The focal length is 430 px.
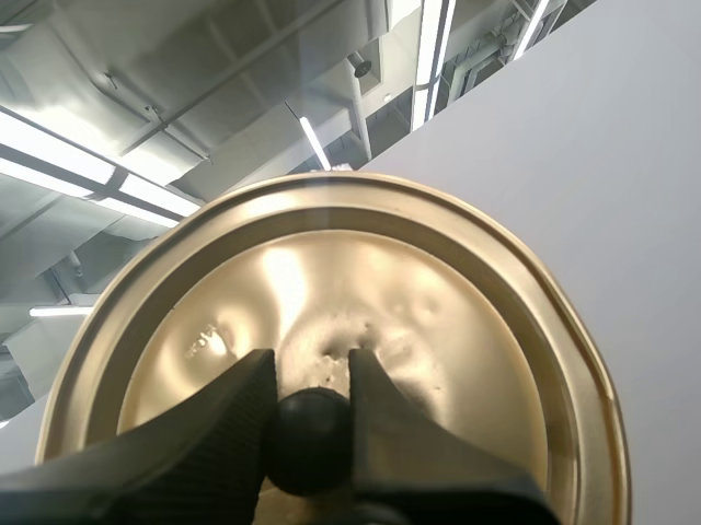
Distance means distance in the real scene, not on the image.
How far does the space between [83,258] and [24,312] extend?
1.468 feet

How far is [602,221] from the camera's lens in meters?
0.42

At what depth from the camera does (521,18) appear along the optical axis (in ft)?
9.64

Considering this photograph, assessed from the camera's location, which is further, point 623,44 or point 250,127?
point 250,127

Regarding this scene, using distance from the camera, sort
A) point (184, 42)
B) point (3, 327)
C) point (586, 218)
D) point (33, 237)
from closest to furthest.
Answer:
point (586, 218)
point (184, 42)
point (33, 237)
point (3, 327)

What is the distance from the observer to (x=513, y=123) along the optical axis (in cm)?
46.4

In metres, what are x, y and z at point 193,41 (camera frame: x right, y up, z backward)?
(-0.674, 0.902, -1.723)

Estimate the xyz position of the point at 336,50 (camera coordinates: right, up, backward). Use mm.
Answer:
(-110, 1079, -2166)

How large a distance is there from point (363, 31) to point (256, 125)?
2.438 ft

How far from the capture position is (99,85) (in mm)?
1684

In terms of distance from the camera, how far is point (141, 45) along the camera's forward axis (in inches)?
64.34

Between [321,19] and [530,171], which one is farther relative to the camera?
[321,19]

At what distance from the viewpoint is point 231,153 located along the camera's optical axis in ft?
8.04

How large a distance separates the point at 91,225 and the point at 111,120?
676 mm

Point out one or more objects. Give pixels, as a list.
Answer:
- gold lid [362, 317]

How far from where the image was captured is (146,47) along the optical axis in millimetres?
1649

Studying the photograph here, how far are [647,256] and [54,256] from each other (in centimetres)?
269.4

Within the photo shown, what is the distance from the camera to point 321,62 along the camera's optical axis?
2188 mm
